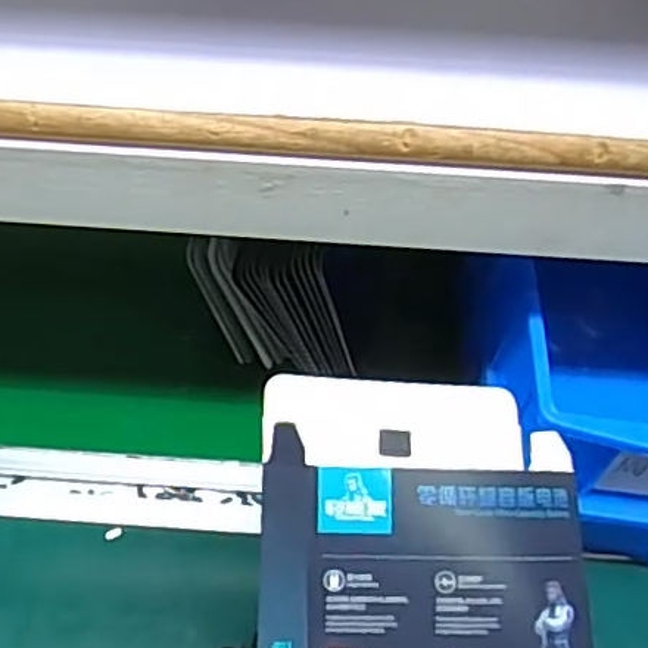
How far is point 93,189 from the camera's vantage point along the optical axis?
305mm

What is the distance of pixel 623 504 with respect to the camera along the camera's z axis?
40.4cm

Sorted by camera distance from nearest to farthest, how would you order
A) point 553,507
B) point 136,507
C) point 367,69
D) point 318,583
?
point 318,583 < point 553,507 < point 136,507 < point 367,69

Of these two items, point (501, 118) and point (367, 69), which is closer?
point (501, 118)

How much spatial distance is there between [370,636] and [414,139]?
0.167 metres

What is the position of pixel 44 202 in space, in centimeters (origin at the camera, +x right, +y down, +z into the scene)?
(-10.8, -4.7, 30.9)

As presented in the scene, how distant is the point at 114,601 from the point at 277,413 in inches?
7.34

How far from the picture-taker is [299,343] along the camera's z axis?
1.546 feet

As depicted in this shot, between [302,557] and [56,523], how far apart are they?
20.5 centimetres

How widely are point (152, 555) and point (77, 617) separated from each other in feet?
0.155

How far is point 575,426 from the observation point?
1.178ft

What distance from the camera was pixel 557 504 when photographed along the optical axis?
293mm

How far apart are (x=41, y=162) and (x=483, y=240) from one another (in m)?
0.171

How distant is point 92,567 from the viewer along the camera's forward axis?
0.408 metres

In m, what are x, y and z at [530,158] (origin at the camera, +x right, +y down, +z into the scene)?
(0.071, -0.059, 0.307)

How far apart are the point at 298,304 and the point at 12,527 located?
19.0 centimetres

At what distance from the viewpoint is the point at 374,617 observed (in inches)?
10.55

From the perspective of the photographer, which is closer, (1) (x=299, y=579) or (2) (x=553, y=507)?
(1) (x=299, y=579)

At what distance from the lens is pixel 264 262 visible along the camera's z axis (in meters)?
0.431

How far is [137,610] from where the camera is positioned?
0.398 metres

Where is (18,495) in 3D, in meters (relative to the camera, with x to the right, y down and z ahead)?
(-0.165, 0.093, 0.431)

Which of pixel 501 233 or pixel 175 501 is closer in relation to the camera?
pixel 501 233

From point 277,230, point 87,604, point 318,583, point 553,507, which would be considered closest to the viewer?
point 318,583
